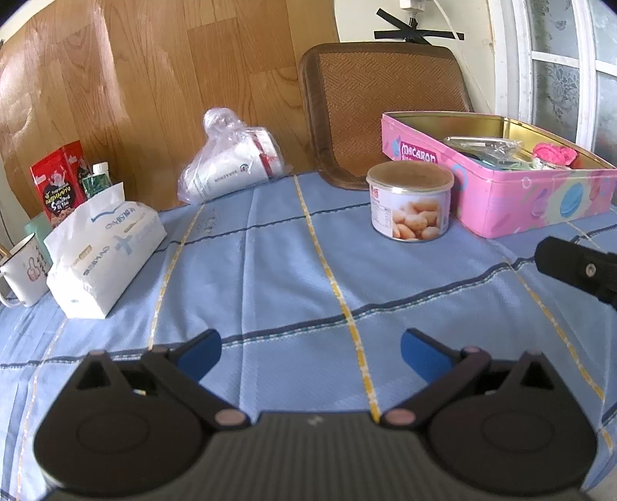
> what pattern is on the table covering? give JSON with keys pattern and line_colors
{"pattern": "stitched-looking lines crossing a plain blue ground", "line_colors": ["yellow", "dark blue", "white"]}
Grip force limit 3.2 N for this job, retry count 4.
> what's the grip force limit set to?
3.2 N
> If you measured from the camera, would pixel (95,108) or the pink tin near (501,200) be closer? Answer in a sentence.
Checking pixel (95,108) against the pink tin near (501,200), the one with less depth is the pink tin near (501,200).
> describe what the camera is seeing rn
A gripper's two dark fingers with blue pads face a cloth-covered table holding a mug, tissue packs, a red packet, a round can and an open pink box, with a brown chair behind it.
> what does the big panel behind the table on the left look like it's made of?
It looks like wood, or a wood-grain laminate.
> What distance is there between the round peanut can near (409,204) and pixel (319,174)? Answer in a sentence.
The actual distance between the round peanut can near (409,204) and pixel (319,174) is close to 24.5 centimeters.
